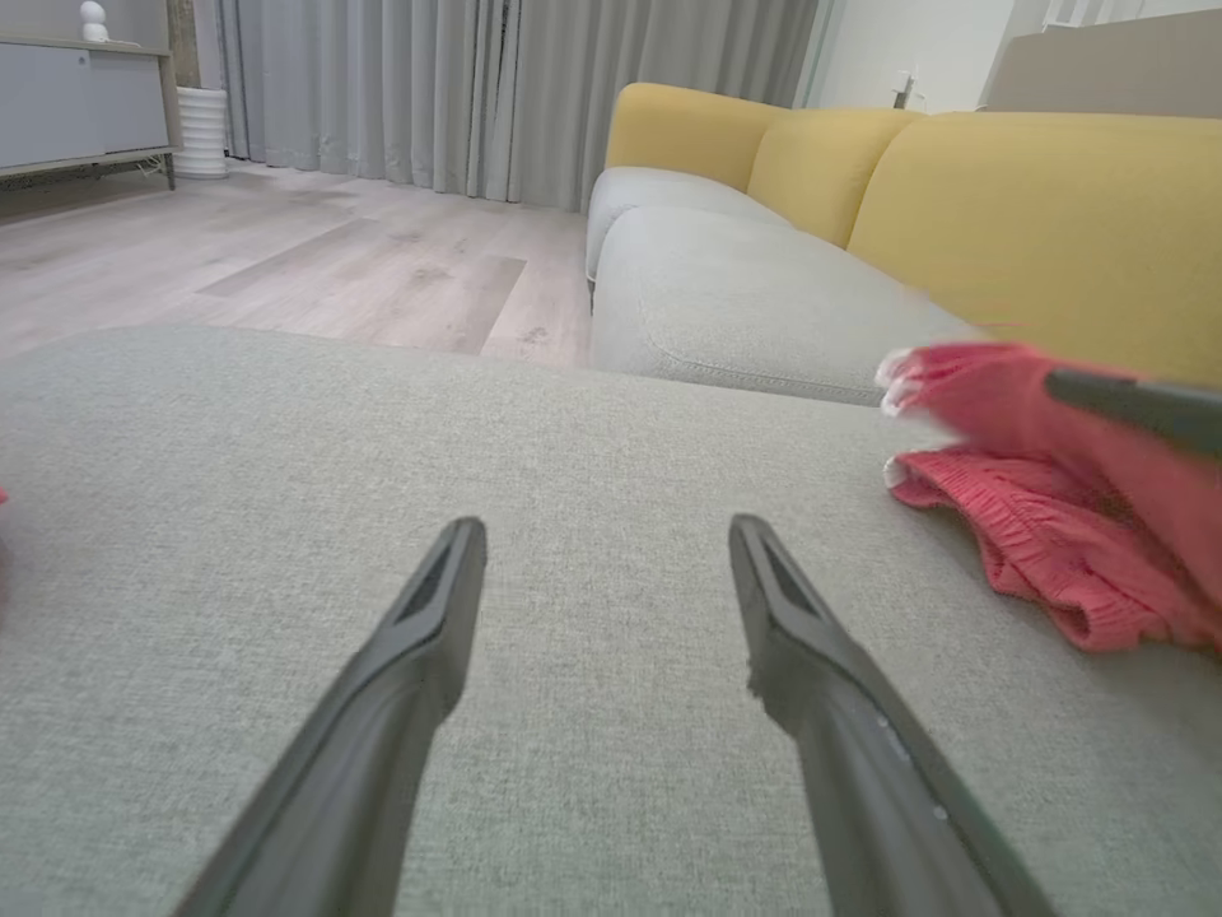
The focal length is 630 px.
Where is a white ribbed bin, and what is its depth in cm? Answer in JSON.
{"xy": [204, 116], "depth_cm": 255.7}
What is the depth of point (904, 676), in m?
0.222
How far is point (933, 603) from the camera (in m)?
0.257
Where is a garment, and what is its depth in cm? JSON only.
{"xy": [1132, 539], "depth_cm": 23.8}
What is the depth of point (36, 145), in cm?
173.5
